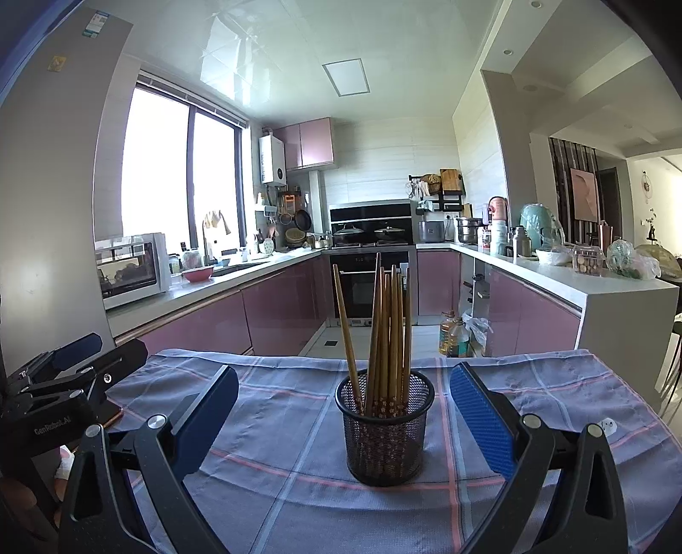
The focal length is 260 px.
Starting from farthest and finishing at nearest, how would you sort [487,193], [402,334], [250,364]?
[487,193] > [250,364] > [402,334]

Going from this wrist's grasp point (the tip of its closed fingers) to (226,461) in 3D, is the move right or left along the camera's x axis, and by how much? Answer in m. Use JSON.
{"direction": "left", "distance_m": 0.134}

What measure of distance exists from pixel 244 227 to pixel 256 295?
1.29 metres

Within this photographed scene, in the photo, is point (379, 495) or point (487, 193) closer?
point (379, 495)

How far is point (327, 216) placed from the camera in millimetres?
2892

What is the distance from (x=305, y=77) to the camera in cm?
152.9

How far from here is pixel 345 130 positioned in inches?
102.88

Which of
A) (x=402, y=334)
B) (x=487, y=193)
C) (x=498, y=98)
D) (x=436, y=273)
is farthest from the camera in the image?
(x=436, y=273)

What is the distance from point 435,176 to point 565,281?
2.35 m

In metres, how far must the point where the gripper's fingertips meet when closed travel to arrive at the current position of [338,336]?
2.29

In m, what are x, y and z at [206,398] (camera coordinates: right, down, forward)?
(-0.050, 0.038, 0.082)

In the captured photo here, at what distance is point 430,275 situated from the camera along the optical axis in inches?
90.77

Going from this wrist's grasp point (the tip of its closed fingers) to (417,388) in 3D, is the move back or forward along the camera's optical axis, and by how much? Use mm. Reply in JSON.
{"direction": "forward", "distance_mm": 104}

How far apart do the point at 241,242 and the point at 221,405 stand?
2.51 meters

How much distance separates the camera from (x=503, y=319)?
1072 millimetres

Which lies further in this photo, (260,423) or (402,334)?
(260,423)

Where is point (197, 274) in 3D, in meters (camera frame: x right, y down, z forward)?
(-0.693, -0.100, 1.120)

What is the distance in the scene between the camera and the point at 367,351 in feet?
6.70

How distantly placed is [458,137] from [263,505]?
3.14 meters

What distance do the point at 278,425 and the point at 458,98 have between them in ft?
9.37

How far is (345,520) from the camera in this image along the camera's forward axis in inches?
6.48

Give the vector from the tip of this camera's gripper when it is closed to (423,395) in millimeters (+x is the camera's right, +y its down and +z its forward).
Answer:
(73, 56, 91)

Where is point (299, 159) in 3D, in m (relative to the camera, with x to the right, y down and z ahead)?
(-0.469, -1.468, 2.543)

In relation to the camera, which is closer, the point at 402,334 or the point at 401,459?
the point at 401,459

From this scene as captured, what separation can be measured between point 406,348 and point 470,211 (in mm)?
2635

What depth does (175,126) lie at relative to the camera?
1.32 m

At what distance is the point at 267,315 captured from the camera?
1447 millimetres
